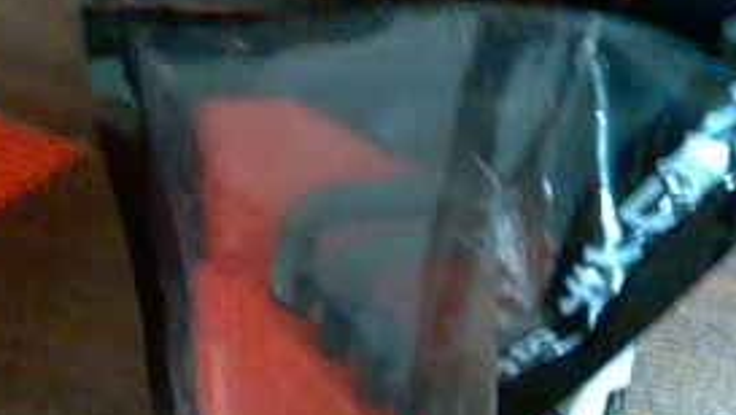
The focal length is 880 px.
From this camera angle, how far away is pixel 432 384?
0.295 ft

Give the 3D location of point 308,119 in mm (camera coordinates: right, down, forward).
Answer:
(-6, -9, 93)

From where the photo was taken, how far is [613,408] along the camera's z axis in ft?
0.335

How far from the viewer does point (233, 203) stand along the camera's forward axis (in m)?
0.092

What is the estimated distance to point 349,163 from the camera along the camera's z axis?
9.3cm

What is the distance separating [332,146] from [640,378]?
47mm

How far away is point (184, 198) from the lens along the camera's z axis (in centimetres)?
9.3

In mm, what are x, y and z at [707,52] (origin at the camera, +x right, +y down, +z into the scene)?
(38, -17, 99)

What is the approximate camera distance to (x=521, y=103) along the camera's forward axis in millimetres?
94

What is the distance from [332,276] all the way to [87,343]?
0.124 ft

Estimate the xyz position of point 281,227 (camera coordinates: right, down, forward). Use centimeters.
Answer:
(-0.9, 0.2, 9.2)

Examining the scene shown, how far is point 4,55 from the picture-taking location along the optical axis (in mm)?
105

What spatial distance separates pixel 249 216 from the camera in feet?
0.301

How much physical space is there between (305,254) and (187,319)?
0.57 inches

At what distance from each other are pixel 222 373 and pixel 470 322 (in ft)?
0.087

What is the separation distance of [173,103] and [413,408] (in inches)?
1.60

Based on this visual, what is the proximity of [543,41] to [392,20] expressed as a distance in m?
0.016

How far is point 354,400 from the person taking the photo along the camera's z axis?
0.090 meters
